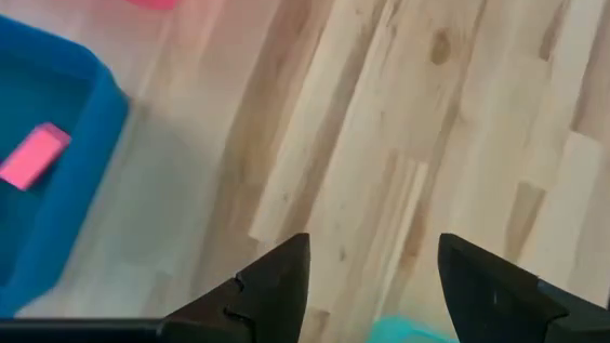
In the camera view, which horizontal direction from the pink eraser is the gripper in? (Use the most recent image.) right
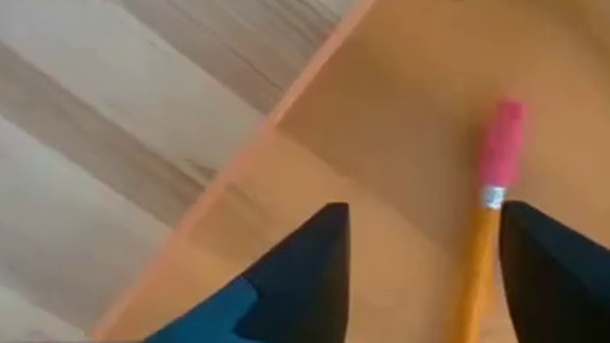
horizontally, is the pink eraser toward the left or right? right
